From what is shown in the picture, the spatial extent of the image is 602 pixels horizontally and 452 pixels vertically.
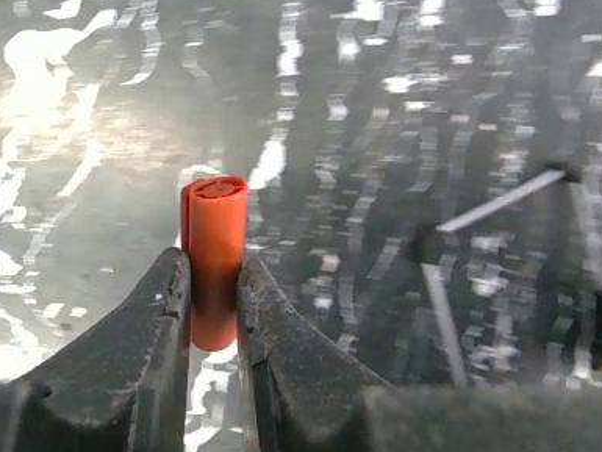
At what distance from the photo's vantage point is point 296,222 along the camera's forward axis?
36.1 cm

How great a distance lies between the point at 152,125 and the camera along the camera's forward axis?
304 millimetres

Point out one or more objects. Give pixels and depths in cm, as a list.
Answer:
- orange-red cap (213, 216): 12.9 cm

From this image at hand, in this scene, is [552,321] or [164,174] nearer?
[164,174]

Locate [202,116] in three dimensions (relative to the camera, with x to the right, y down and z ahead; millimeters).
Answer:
(-47, -52, 318)

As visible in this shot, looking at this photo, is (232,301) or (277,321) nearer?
(277,321)

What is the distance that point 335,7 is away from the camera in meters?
0.36

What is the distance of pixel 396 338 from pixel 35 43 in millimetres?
265

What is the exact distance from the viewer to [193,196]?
129 millimetres

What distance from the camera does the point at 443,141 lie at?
0.42 m

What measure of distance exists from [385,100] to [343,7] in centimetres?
5.9

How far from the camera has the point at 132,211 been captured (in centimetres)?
30.3

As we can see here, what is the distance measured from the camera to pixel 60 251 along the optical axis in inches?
11.22

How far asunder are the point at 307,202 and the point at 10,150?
6.18 inches

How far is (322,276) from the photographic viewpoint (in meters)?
0.38

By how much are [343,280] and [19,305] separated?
17.8 centimetres

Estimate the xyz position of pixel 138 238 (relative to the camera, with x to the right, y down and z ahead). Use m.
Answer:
(-0.075, 0.006, 0.307)

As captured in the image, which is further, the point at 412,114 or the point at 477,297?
the point at 477,297
